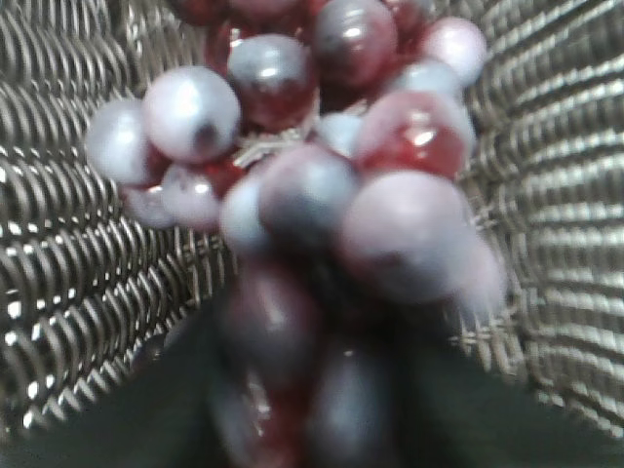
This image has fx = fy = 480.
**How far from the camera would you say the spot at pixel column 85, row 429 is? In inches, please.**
I'd say 2.5 in.

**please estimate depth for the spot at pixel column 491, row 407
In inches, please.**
2.7 in, roughly.

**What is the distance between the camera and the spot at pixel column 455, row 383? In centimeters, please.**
Estimated at 8.0 cm.

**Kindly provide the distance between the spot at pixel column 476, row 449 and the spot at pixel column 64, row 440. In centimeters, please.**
Roughly 5.7 cm in a straight line.

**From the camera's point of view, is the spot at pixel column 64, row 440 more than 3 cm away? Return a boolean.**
True

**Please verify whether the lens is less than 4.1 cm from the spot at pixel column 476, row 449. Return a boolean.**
False

